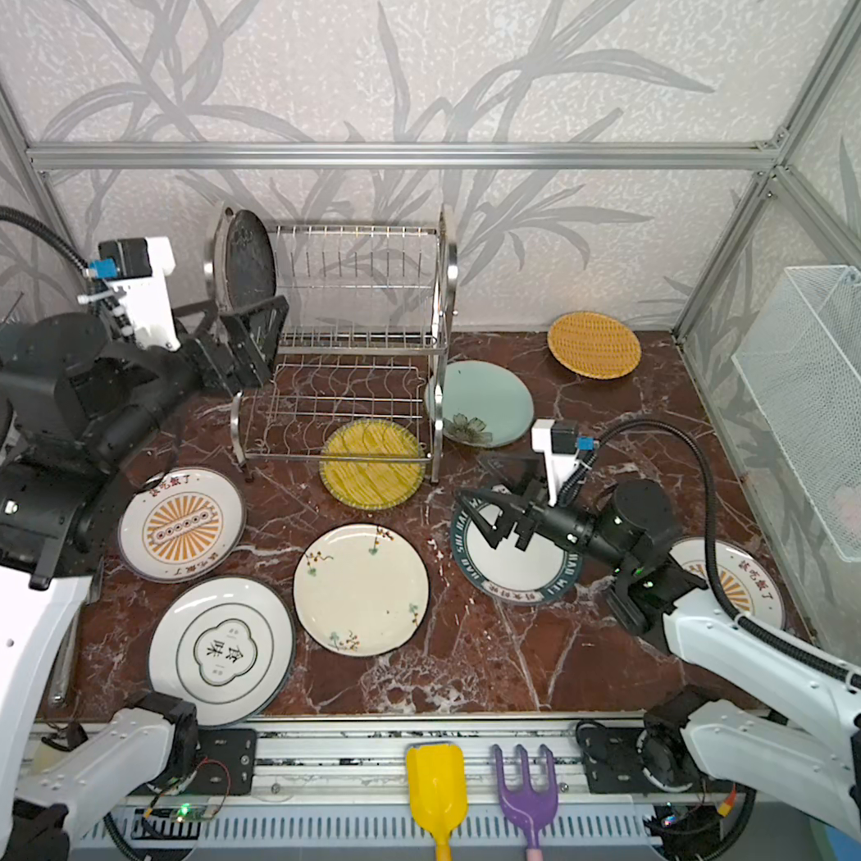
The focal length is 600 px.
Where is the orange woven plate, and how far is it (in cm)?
(598, 348), 121.5 cm
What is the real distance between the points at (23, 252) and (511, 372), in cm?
87.9
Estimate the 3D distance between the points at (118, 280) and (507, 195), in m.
0.775
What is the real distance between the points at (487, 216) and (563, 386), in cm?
35.6
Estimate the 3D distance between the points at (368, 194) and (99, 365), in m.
0.750
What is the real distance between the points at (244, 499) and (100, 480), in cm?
57.8
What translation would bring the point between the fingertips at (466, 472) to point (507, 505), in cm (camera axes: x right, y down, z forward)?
3.0, 2.3, -8.7
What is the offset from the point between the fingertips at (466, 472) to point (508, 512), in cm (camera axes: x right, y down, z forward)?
3.1, 3.0, -8.8
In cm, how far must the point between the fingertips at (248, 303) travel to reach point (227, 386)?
11.1
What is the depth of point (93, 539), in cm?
41.2
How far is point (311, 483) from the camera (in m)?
1.025
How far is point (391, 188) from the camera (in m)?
1.043
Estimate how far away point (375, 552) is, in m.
0.935
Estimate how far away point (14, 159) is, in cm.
94.8
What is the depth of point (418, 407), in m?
1.087
